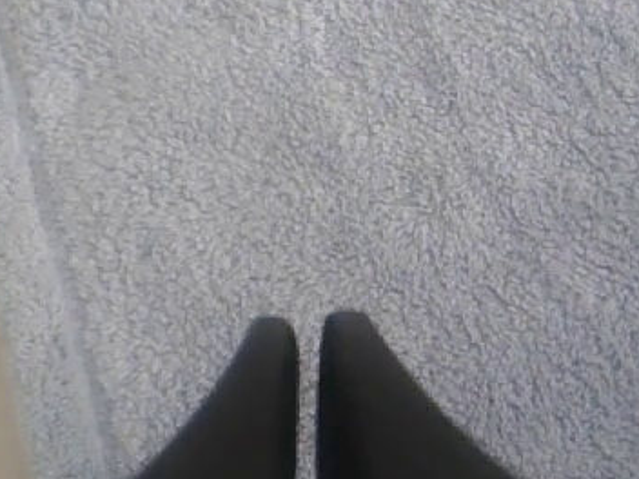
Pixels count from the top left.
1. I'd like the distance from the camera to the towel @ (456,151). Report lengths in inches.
9.8
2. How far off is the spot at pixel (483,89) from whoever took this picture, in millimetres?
252
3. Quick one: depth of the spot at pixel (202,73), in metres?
0.251
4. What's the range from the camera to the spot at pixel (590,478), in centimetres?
23.7
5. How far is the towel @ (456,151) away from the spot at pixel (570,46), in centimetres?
4.6
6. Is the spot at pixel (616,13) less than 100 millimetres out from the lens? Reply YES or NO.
NO
